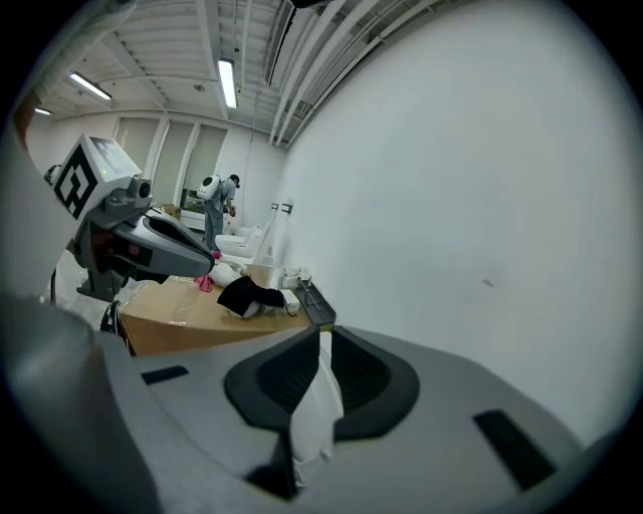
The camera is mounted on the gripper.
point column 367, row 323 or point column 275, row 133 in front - Point column 367, row 323.
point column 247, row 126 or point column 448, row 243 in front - Point column 448, row 243.
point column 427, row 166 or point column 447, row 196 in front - Point column 447, row 196.
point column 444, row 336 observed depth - 257 mm.
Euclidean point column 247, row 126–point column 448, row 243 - 4384 mm.
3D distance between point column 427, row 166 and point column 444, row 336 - 463 mm.
